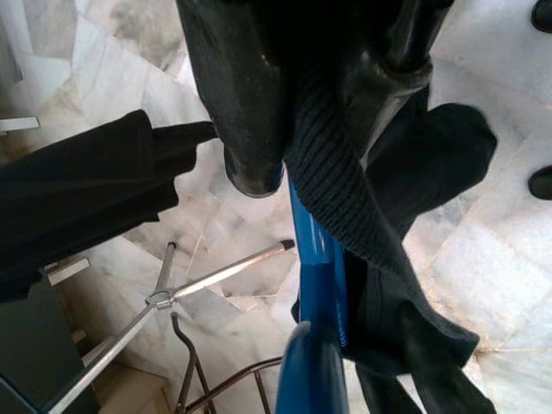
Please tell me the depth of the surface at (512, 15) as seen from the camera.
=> Around 23.7 inches
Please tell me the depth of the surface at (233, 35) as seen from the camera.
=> Around 2.5 inches
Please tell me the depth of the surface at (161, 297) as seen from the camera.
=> Around 32.5 inches
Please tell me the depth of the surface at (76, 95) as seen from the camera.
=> Around 47.5 inches
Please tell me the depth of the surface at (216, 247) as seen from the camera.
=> Around 44.5 inches
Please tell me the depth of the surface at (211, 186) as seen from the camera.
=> Around 41.4 inches
